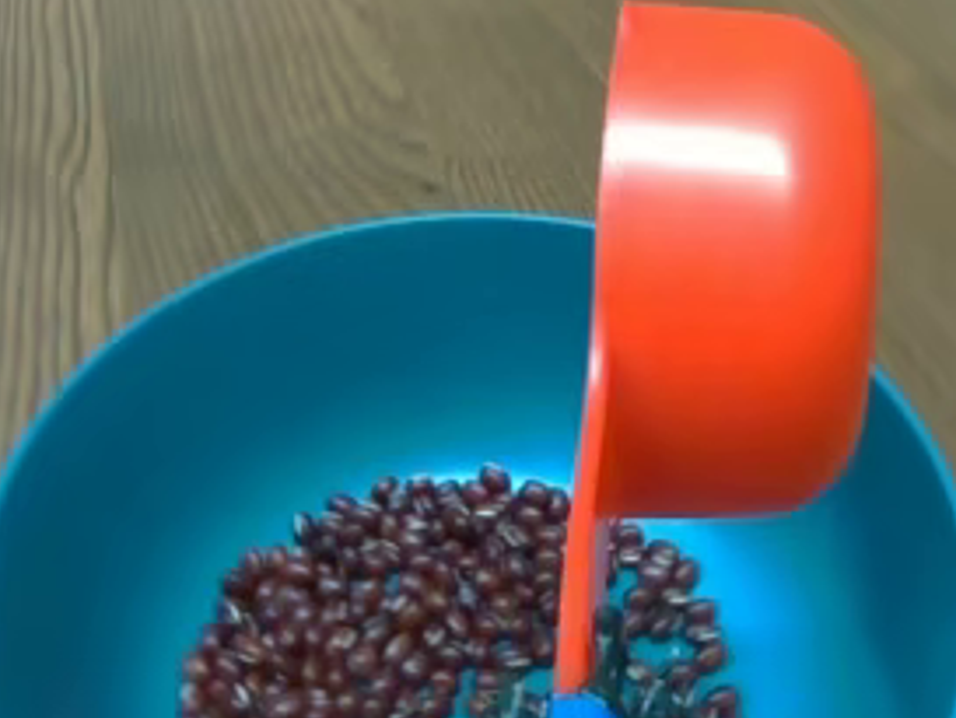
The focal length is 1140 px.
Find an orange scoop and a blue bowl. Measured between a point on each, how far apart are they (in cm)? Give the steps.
Orange scoop: at (737, 246), depth ≈ 11.4 cm
Blue bowl: at (369, 355), depth ≈ 26.3 cm
Difference in the image plane ≈ 7.0 cm
Depth difference = 26.3 - 11.4 = 14.9 cm
Straight-line distance = sqrt(difference in the image plane^2 + depth difference^2) = sqrt(7.0^2 + 14.9^2) = 16.5 cm
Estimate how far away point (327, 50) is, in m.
0.52
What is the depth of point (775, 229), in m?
0.11
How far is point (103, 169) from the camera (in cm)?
43.2
